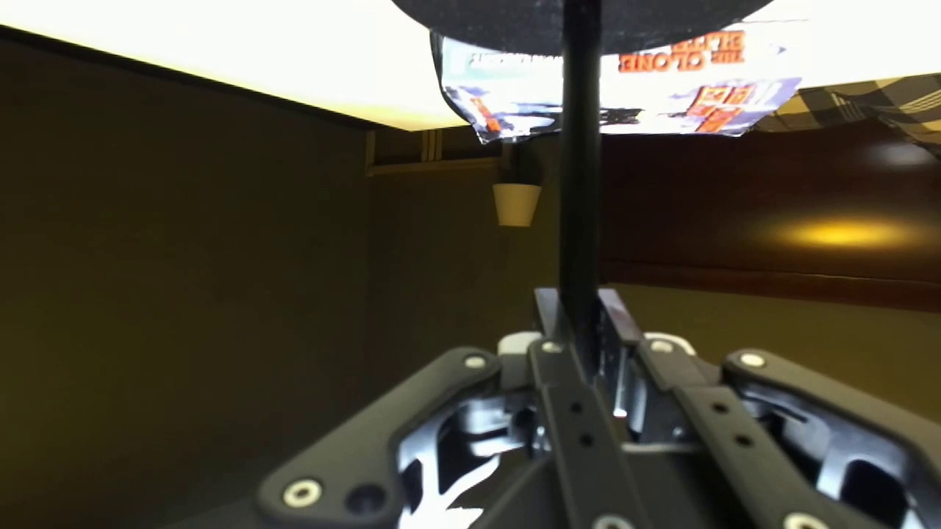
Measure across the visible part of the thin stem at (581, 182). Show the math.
Actual span ≈ 1.2 cm
Endpoints: (560, 182), (600, 182)
Span in pixels = 600 - 560 = 40 px
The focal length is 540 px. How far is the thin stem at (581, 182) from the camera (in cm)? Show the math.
Distance = focal length × actual span / span in pixels = 540 × 1.2 / 40 = 16.2 cm
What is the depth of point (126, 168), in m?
2.301
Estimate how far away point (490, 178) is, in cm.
269.5
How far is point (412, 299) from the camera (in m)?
3.082
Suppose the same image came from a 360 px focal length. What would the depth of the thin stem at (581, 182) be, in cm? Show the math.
Distance = focal length × actual span / span in pixels = 360 × 1.2 / 40 = 10.8 cm
